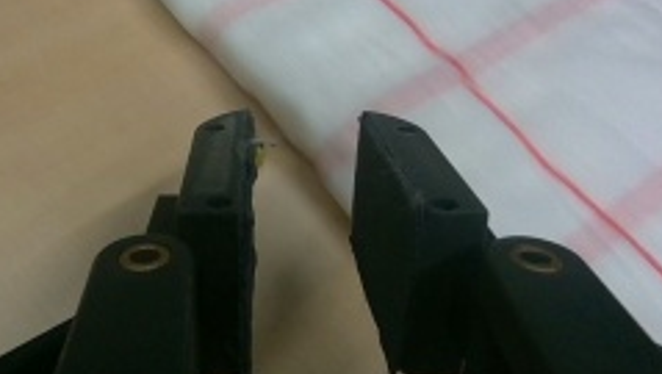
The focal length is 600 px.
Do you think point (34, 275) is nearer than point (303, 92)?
Yes

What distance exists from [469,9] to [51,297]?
0.421ft

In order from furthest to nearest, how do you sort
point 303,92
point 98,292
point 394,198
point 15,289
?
point 303,92, point 15,289, point 394,198, point 98,292

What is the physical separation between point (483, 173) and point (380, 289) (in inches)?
2.68

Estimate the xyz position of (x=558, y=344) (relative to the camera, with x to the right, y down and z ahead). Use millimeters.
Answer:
(20, 14, 58)

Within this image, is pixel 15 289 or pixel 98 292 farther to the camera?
pixel 15 289

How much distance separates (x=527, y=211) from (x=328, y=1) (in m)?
0.07

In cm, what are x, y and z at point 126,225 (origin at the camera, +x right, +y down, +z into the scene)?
(-4.4, 0.8, 12.4)

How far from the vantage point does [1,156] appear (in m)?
0.13

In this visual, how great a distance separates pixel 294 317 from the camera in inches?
4.80

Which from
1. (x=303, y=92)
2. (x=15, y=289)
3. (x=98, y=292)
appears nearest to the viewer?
(x=98, y=292)

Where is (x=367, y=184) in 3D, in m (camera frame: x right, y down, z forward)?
(0.005, -0.001, 0.093)

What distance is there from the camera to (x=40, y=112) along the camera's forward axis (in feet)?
0.43

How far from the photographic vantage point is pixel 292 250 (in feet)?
0.42

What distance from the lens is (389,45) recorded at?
6.12 inches

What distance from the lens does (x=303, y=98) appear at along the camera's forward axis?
139 millimetres

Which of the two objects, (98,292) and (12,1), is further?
(12,1)

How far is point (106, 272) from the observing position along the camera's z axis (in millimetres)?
65

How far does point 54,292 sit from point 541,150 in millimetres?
114

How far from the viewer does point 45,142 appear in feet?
0.42

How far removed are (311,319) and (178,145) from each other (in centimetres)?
4.9

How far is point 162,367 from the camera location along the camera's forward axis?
54mm

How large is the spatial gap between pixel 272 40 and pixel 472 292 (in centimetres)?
9.2
